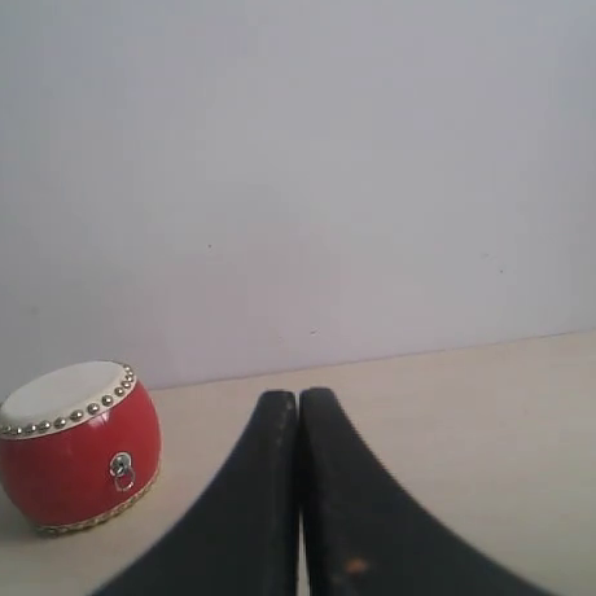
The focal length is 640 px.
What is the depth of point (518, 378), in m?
0.61
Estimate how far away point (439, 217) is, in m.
0.65
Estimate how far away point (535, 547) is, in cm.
40.8
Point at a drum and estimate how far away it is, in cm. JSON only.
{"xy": [77, 439], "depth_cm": 50.1}
